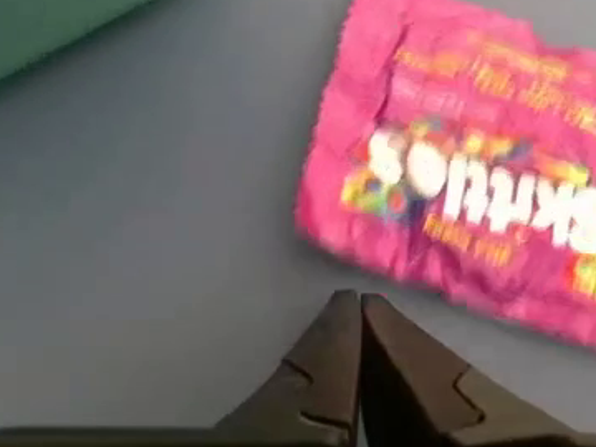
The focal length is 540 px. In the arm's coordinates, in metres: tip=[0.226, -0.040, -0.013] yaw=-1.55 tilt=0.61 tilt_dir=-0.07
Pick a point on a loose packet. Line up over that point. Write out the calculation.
Loose packet: at (351, 254)
Where the gripper would land: (364, 313)
Offset right in the picture ≈ -0.003 m
Offset up in the picture ≈ 0.011 m
Picture right, in the arm's axes = (cos(yaw), sin(yaw)) = (cos(-1.55), sin(-1.55)) = (0.021, -1.000)
Picture up, in the arm's axes = (-sin(yaw), cos(yaw)) = (1.000, 0.021)
Move = offset right * picture right + offset up * picture up = -0.003 * (0.021, -1.000) + 0.011 * (1.000, 0.021) = (0.011, 0.003) m
Target = tip + move = (0.226, -0.040) + (0.011, 0.003) = (0.237, -0.037) m
Length of the move = sqrt(0.011^2 + 0.003^2) = 0.011 m
Already lined up (within 0.02 m)? 0.011 < 0.02, so yes
